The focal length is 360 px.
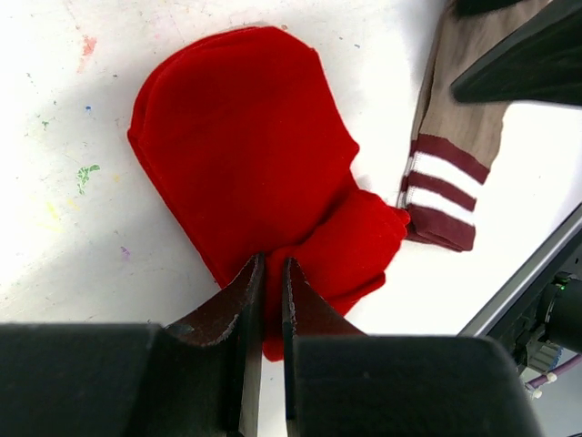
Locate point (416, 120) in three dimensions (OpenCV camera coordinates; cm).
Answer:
(7.0, -5.5, 19.5)

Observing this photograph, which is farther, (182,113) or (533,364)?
(533,364)

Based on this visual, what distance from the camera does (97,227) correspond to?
0.121 meters

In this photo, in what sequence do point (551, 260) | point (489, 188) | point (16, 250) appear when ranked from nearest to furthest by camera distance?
point (16, 250) → point (489, 188) → point (551, 260)

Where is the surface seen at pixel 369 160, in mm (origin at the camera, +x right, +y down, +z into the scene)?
(41, -31, 184)

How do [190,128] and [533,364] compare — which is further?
[533,364]

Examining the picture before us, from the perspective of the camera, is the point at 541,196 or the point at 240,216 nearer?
the point at 240,216

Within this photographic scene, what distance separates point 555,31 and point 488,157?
0.115 metres

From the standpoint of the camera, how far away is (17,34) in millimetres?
100

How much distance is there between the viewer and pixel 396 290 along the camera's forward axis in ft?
0.714

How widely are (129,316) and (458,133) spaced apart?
0.194 meters

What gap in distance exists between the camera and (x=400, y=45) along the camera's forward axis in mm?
180

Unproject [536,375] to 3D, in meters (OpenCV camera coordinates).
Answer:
(0.261, 0.164, 0.372)

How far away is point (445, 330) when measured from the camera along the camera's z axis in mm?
259

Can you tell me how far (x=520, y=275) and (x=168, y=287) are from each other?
304 millimetres

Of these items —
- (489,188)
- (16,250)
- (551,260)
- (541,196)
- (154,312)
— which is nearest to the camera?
(16,250)

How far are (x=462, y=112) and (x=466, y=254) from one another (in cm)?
10.3

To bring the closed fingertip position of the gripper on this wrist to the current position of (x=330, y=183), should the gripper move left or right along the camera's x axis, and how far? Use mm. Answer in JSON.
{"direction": "right", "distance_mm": 23}

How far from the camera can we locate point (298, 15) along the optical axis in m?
0.146

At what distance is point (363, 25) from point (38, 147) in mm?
142

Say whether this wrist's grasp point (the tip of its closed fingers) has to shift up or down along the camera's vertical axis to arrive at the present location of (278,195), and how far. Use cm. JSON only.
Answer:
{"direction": "up", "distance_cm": 2.8}

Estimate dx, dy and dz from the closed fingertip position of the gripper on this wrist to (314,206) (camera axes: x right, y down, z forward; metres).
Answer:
(0.016, -0.024, 0.003)

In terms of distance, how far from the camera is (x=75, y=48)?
0.353 ft

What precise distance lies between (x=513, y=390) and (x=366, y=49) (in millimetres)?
167

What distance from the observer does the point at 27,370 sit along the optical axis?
3.1 cm

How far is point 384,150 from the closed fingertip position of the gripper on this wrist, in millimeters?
87

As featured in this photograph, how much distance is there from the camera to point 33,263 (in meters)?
0.113
